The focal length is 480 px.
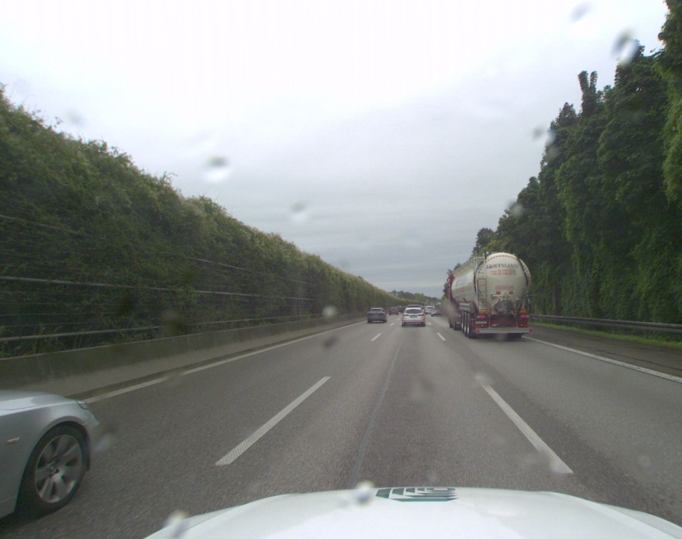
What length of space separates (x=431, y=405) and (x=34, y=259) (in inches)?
295

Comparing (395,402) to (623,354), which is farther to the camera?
(623,354)

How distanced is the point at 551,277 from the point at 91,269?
3231 cm

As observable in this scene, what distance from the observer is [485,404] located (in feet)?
23.2

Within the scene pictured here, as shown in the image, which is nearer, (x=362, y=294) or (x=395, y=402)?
(x=395, y=402)

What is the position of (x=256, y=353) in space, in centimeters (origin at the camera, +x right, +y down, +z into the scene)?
(-273, 282, 1668)

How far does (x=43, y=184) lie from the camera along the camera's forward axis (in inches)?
372

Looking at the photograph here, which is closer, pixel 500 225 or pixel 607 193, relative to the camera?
pixel 607 193

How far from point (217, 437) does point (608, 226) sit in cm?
2306

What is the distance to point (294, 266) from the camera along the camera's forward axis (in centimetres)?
2679

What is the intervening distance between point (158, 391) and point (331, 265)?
28.1 m

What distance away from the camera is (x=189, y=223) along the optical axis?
1442cm

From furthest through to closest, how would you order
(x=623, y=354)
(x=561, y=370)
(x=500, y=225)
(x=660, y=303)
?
(x=500, y=225), (x=660, y=303), (x=623, y=354), (x=561, y=370)

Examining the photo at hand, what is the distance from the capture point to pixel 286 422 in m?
6.39

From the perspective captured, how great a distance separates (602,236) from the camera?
22755 millimetres

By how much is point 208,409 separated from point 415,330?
23.6 metres

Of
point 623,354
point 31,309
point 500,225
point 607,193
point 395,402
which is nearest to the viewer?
point 395,402

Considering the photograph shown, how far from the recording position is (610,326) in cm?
2524

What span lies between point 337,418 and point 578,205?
21.1 m

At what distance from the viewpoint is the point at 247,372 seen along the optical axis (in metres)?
11.6

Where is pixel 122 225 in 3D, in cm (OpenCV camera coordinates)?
(-475, -92, 1169)

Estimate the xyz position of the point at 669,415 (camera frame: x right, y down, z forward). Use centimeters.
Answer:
(439, 192, 580)

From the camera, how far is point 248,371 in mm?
11910
